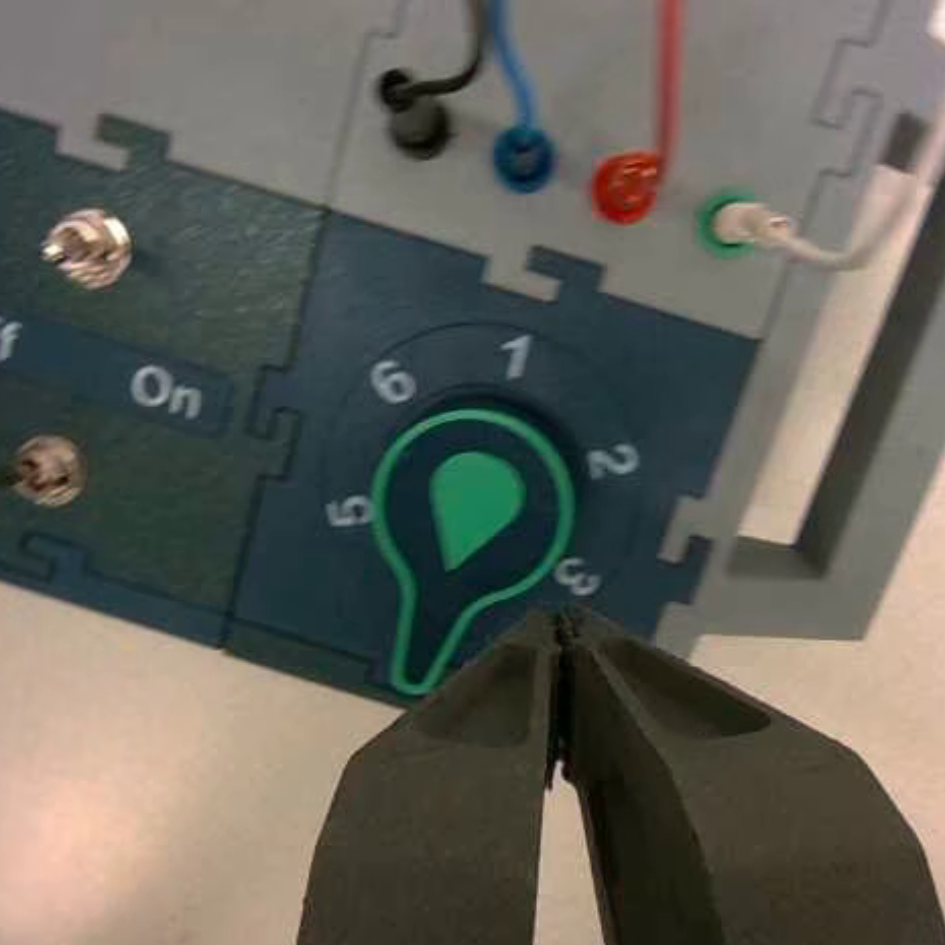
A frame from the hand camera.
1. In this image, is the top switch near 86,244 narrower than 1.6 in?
yes
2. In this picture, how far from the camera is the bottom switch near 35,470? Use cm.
20.5 cm
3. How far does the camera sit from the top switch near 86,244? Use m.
0.191 m
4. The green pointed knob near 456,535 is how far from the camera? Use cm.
18.0 cm
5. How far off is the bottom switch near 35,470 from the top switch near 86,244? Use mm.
55 mm
